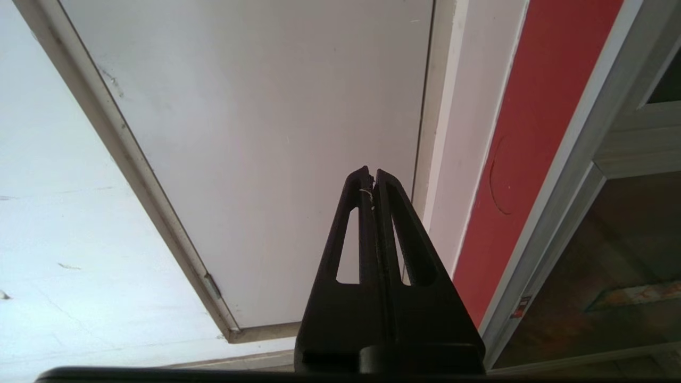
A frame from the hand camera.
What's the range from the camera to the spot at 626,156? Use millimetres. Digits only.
423

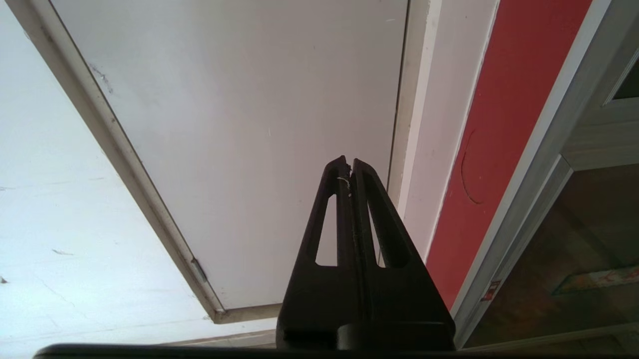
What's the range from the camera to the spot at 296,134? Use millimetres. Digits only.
602

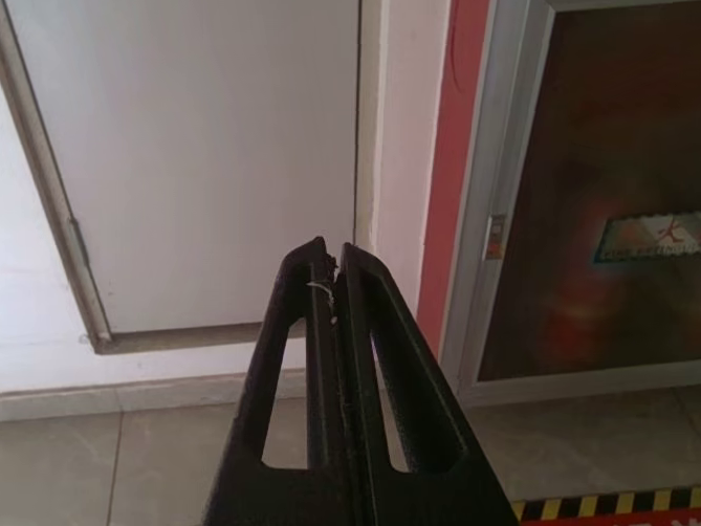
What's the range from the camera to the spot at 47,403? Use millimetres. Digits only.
1340

